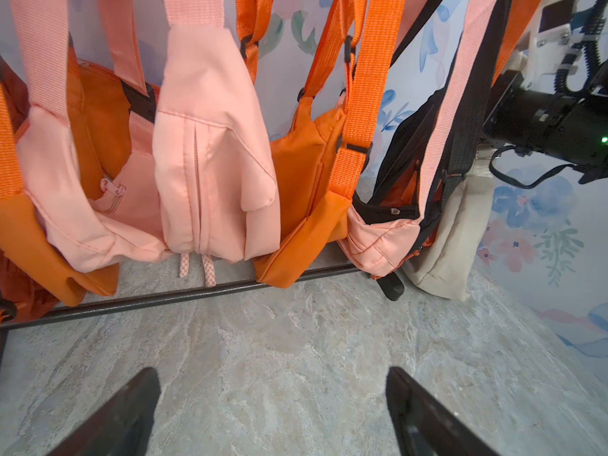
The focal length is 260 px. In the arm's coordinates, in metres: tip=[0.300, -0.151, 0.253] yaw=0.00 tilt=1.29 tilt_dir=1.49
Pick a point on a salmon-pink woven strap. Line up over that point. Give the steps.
Salmon-pink woven strap: pixel (214, 16)
Where the gripper would land: below the picture
Error right in the picture ~ -0.056 m
Error up in the picture ~ 0.166 m
Picture right, in the arm's axes = (cos(yaw), sin(yaw)) = (cos(0.00), sin(0.00)) = (1.000, 0.000)
Picture up, in the arm's axes = (-sin(yaw), cos(yaw)) = (0.000, 1.000)
Move = error right * picture right + error up * picture up = -0.056 * (1.000, 0.000) + 0.166 * (0.000, 1.000) = (-0.056, 0.166) m
Goal = tip + move = (0.300, -0.151) + (-0.056, 0.166) = (0.244, 0.015) m
Length of the move = sqrt((-0.056)**2 + 0.166**2) = 0.175 m
Lined up before the move (within 0.02 m)? 0.175 >= 0.02, so no
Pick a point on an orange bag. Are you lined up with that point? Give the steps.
Orange bag: pixel (317, 171)
Where the gripper would land: below the picture
Error right in the picture ~ 0.052 m
Error up in the picture ~ 0.189 m
Picture right, in the arm's axes = (cos(yaw), sin(yaw)) = (cos(0.00), sin(0.00)) = (1.000, 0.000)
Picture up, in the arm's axes = (-sin(yaw), cos(yaw)) = (0.000, 1.000)
Move = error right * picture right + error up * picture up = 0.052 * (1.000, 0.000) + 0.189 * (0.000, 1.000) = (0.052, 0.189) m
Goal = tip + move = (0.300, -0.151) + (0.052, 0.189) = (0.352, 0.038) m
Length of the move = sqrt(0.052**2 + 0.189**2) = 0.196 m
Lined up (within 0.02 m)? 0.196 >= 0.02, so no
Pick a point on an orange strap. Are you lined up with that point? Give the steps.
Orange strap: pixel (249, 37)
Where the gripper would land: below the picture
Error right in the picture ~ -0.038 m
Error up in the picture ~ 0.299 m
Picture right, in the arm's axes = (cos(yaw), sin(yaw)) = (cos(0.00), sin(0.00)) = (1.000, 0.000)
Picture up, in the arm's axes = (-sin(yaw), cos(yaw)) = (0.000, 1.000)
Move = error right * picture right + error up * picture up = -0.038 * (1.000, 0.000) + 0.299 * (0.000, 1.000) = (-0.038, 0.299) m
Goal = tip + move = (0.300, -0.151) + (-0.038, 0.299) = (0.262, 0.148) m
Length of the move = sqrt((-0.038)**2 + 0.299**2) = 0.301 m
Lined up (within 0.02 m)? 0.301 >= 0.02, so no
